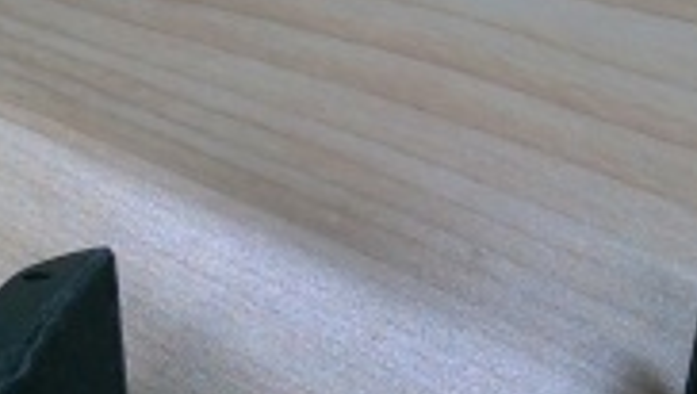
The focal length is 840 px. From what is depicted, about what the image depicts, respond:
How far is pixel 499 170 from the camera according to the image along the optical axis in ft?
0.406

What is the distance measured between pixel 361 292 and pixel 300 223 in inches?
0.54

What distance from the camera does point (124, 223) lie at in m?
0.118

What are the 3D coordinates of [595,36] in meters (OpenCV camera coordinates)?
(0.040, -0.026, 0.139)

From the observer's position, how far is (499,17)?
5.54 inches

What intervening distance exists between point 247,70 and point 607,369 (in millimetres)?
70

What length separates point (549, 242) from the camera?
0.384 feet

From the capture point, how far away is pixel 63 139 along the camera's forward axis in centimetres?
12.6

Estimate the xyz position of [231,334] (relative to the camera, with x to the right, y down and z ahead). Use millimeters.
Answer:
(-15, 18, 108)

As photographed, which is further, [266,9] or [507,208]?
[266,9]

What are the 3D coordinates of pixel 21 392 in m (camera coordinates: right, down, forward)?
(-0.026, 0.016, 0.065)

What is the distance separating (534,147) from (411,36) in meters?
0.028

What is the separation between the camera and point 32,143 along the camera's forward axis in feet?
0.411

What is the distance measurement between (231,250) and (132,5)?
5.1 centimetres

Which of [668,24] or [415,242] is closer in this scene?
[415,242]

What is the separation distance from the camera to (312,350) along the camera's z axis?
0.352 ft

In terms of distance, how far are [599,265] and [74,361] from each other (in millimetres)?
72

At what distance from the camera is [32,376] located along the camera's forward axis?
0.067m

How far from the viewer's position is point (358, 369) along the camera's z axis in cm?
10.6

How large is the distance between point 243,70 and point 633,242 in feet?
0.212

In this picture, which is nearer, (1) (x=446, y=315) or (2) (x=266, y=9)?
(1) (x=446, y=315)
